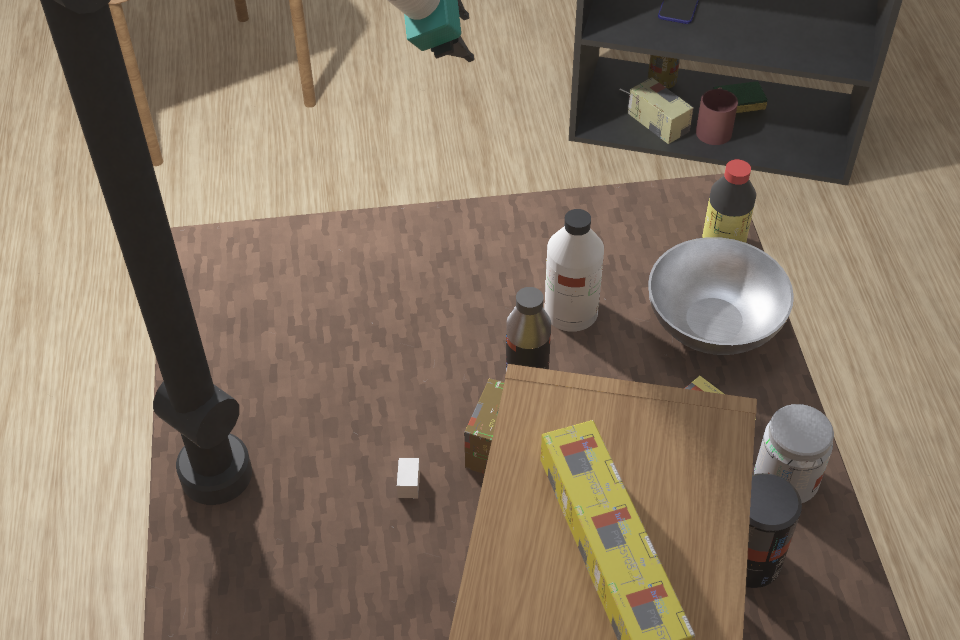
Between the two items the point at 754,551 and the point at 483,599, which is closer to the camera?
the point at 483,599

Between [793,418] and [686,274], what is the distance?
11.59 inches

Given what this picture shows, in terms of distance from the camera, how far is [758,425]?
4.768ft

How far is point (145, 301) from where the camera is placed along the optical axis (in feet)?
3.795

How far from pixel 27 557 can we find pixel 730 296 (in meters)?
1.336

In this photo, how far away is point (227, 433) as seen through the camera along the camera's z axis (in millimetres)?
1326

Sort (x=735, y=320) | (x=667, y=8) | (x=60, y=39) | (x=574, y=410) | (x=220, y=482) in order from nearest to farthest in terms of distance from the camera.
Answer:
1. (x=60, y=39)
2. (x=574, y=410)
3. (x=220, y=482)
4. (x=735, y=320)
5. (x=667, y=8)

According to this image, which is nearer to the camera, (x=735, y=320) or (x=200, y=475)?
(x=200, y=475)

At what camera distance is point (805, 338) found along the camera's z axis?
8.222ft

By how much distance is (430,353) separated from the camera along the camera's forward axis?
60.03 inches

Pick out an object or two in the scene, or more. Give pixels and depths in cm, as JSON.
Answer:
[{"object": "block", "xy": [408, 478], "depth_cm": 138.2}, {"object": "bowl", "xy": [720, 295], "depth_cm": 157.4}]

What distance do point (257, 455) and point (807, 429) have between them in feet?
1.974

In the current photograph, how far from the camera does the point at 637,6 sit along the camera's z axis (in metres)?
2.733

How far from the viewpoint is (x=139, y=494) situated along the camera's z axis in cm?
228.6

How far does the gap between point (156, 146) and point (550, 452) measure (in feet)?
6.603

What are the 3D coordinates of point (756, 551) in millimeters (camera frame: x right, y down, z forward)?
(274, 229, 1262)

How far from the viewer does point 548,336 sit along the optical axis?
1.419 metres

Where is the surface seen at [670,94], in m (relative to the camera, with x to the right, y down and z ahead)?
(0.426, -0.504, 2.851)
